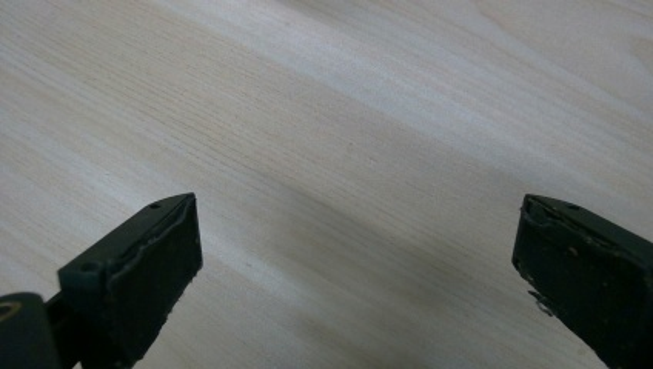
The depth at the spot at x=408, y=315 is 125 mm.
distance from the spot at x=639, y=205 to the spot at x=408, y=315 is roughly 93 mm
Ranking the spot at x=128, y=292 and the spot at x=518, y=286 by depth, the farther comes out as the spot at x=518, y=286.
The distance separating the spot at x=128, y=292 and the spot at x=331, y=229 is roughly 79 mm.
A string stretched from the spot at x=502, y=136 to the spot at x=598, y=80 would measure 41 mm.
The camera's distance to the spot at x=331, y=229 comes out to 130 mm.
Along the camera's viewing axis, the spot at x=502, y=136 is 127 mm out.
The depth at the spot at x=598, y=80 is 126 mm.
